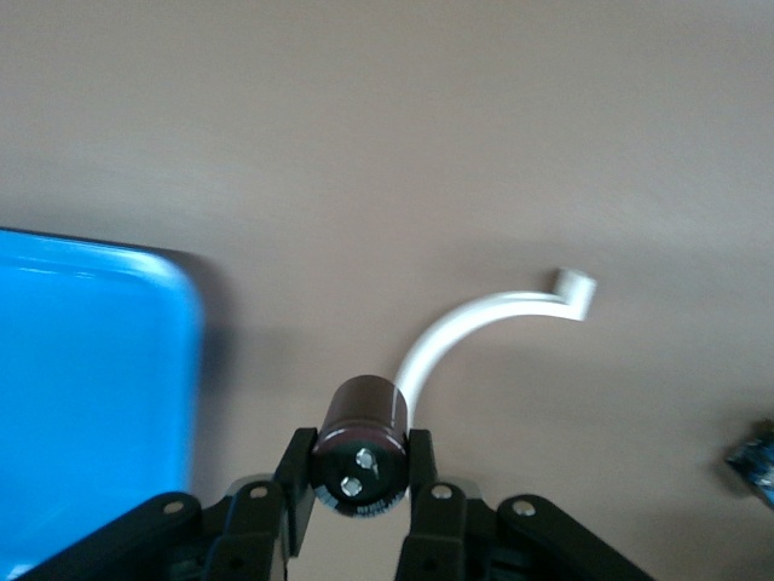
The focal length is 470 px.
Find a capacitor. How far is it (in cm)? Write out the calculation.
Pixel: (358, 472)
Endpoints: (315, 446), (406, 446)
Size in the image = 406 - 315 = 91 px
Real size ≈ 2.7 cm
Distance = focal length · real size / size in the image = 470 · 2.7 / 91 = 13.9 cm
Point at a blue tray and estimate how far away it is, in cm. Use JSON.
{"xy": [100, 321], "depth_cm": 29.3}
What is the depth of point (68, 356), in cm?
29.7
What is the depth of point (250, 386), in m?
0.30
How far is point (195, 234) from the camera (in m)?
0.28
